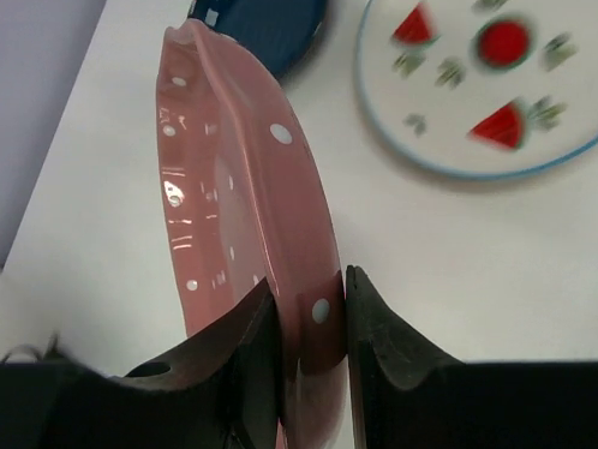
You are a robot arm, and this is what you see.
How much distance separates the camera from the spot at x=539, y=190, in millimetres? 297 millimetres.
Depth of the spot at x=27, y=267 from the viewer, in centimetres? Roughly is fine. 62 centimetres.
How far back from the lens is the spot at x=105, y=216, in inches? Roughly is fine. 21 inches.
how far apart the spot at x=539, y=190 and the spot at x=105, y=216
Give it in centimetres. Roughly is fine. 45 centimetres.
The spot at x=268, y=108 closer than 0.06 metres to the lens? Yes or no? No.
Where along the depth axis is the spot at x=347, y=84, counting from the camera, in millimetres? 391 millimetres.
